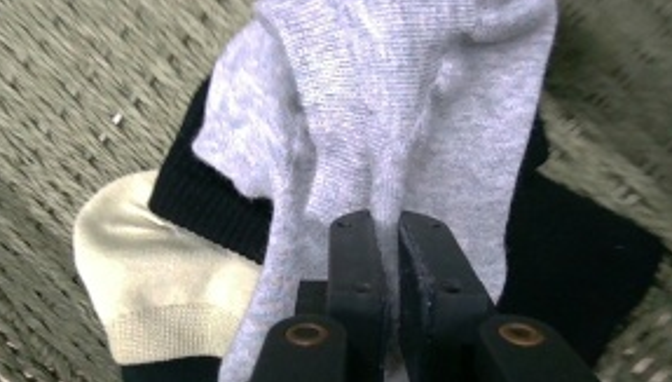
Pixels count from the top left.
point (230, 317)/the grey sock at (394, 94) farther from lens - point (230, 317)
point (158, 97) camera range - 7.7 inches
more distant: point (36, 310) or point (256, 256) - point (36, 310)
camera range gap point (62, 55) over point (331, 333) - 5.2 inches
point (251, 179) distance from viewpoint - 5.7 inches
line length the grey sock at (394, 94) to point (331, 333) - 1.8 inches
